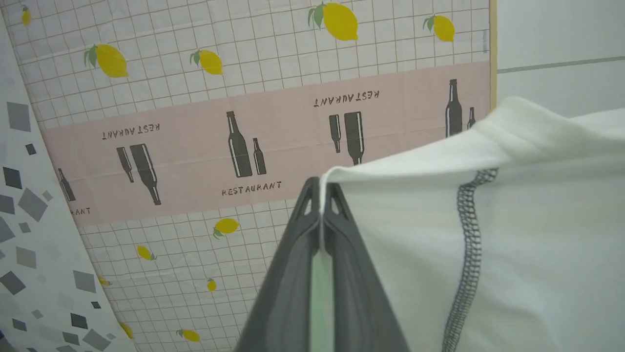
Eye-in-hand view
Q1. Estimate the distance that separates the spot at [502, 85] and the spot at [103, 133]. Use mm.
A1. Roughly 1087 millimetres

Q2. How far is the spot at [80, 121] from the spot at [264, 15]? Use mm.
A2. Roughly 561 millimetres

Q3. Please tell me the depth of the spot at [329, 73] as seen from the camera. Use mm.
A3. Roughly 607 millimetres

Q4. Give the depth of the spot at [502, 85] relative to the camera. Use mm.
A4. Roughly 635 millimetres

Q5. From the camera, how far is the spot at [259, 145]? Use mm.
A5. Roughly 645 millimetres

